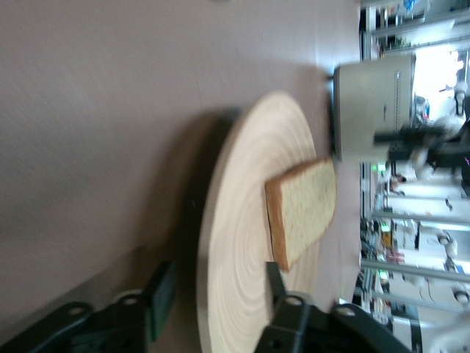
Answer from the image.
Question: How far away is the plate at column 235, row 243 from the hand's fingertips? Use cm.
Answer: Roughly 9.4 cm

